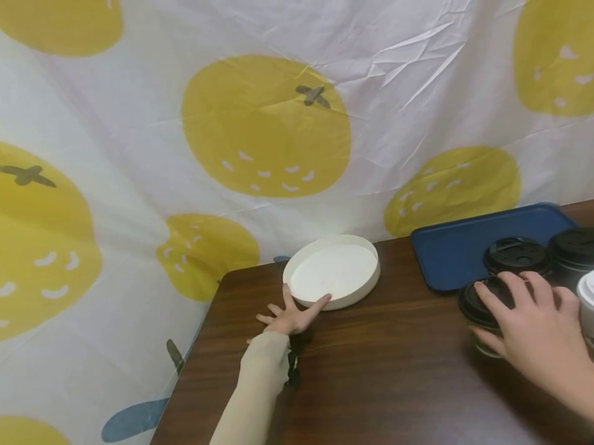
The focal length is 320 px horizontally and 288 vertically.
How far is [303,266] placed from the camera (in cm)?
74.1

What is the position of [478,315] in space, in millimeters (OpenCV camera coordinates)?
(242, 138, 419)

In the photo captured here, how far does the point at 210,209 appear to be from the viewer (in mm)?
737

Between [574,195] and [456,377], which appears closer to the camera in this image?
[456,377]

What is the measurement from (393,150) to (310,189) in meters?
0.189

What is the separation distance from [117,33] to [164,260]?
0.467m

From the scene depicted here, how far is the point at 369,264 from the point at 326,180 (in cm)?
21.4

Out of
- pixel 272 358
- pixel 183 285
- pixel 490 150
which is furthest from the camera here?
pixel 183 285

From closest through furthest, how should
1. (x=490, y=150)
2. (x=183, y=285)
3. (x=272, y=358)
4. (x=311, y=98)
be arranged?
(x=272, y=358) → (x=311, y=98) → (x=490, y=150) → (x=183, y=285)

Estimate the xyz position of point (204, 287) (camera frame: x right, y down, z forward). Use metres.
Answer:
(-0.232, 0.181, 0.803)

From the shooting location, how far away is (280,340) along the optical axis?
19.33 inches

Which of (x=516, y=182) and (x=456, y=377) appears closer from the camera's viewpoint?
(x=456, y=377)

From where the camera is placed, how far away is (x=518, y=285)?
1.260 ft

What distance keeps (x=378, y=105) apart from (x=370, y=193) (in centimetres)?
20.2

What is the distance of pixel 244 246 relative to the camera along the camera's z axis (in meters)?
0.810

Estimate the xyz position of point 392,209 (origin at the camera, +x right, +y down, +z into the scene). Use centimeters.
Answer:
(21.3, -3.2, 71.1)

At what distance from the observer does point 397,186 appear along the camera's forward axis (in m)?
0.661

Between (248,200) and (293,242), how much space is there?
0.172m

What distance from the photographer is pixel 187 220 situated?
2.409 ft

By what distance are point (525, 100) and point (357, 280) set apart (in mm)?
482

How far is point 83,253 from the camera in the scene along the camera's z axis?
524 mm

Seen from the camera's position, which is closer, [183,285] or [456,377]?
[456,377]

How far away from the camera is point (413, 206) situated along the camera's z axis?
0.700m
